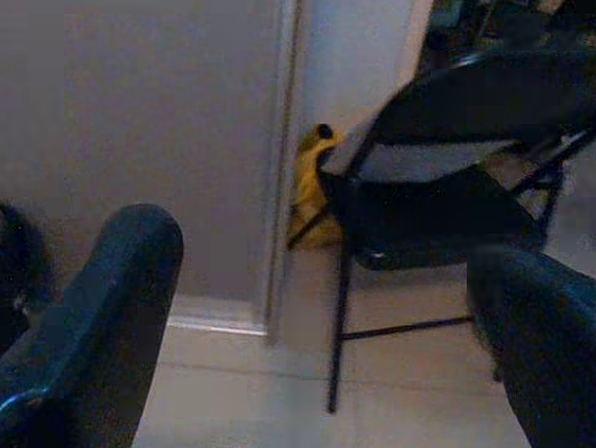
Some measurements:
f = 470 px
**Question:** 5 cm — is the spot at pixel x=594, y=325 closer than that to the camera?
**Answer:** No

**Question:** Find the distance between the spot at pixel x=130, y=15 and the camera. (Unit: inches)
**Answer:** Seen from the camera, the spot at pixel x=130, y=15 lies at a depth of 25.6 in.

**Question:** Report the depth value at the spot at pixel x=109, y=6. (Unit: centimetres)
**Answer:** The spot at pixel x=109, y=6 has a depth from the camera of 64.3 cm.

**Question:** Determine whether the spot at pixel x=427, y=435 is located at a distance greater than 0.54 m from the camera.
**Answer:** Yes

